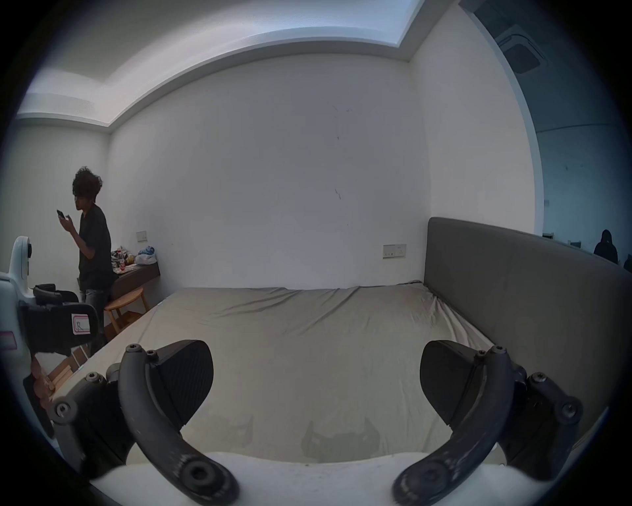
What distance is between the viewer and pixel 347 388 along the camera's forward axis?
52.3 cm

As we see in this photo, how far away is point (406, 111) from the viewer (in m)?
1.006

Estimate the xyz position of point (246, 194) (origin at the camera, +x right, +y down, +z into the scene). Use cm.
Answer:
(-47.7, -40.0, 118.8)

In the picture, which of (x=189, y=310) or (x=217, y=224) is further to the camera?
(x=217, y=224)

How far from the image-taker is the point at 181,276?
1.359 meters

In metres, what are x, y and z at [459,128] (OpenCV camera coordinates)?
(0.815, -0.709, 0.697)

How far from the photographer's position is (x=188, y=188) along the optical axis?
1.175 metres

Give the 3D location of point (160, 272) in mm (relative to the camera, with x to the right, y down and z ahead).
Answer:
(-1453, 180, 1356)

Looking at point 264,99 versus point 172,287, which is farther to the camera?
point 172,287

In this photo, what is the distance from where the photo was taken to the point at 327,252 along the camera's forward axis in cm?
127.5

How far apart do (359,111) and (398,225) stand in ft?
2.780

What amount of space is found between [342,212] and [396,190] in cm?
40.6

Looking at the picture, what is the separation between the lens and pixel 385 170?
3.703 ft

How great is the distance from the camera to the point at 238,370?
0.600m

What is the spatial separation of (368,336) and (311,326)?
28.4cm

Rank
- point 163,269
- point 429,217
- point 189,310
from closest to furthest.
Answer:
point 189,310
point 429,217
point 163,269

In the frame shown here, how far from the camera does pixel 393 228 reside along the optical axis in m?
1.220

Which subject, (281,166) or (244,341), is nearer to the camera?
(244,341)

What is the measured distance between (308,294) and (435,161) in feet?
4.215

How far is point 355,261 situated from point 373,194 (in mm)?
476

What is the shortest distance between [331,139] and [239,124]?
670mm

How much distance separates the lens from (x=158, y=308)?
3.247ft

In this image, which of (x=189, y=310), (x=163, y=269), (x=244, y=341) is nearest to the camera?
(x=244, y=341)
